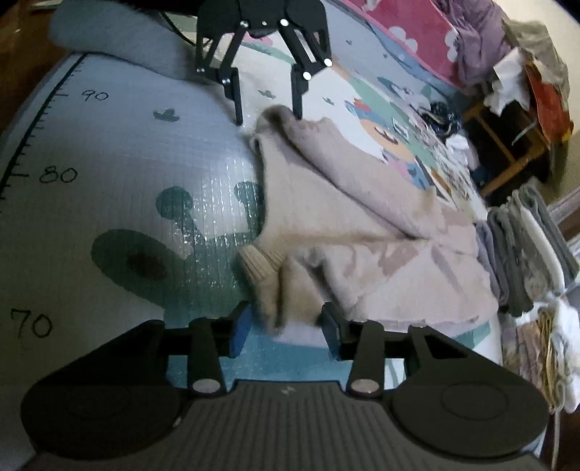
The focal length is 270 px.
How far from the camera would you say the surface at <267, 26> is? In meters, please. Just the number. 0.197
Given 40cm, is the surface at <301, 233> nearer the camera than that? Yes
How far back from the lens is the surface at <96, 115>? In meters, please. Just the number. 0.169
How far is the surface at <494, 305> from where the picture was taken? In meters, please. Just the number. 0.362
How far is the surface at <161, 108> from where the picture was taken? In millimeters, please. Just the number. 211
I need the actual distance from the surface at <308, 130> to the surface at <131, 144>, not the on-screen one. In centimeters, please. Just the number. 16.1
